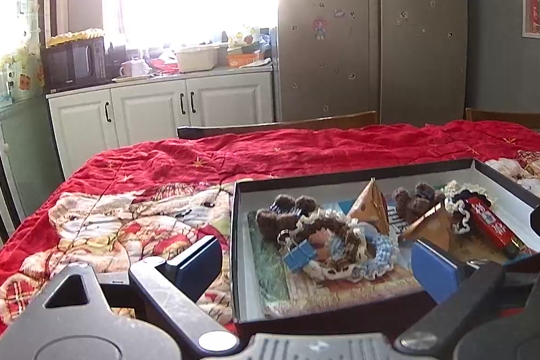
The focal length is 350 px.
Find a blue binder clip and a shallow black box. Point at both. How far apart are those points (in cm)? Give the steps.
Blue binder clip: at (299, 256), depth ≈ 27.5 cm
Shallow black box: at (516, 208), depth ≈ 35.7 cm
Offset in the image plane ≈ 24.8 cm
Depth offset = 35.7 − 27.5 = 8.2 cm
Total distance = √(offset in the image plane² + depth offset²) = √(24.8² + 8.2²) = 26.1 cm
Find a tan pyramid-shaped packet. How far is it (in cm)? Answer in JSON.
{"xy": [373, 207], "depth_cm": 33.0}
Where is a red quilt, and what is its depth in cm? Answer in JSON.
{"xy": [148, 188], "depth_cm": 45.0}
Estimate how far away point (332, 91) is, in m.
1.483
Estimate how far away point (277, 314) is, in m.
0.238
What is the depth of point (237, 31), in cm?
187.7
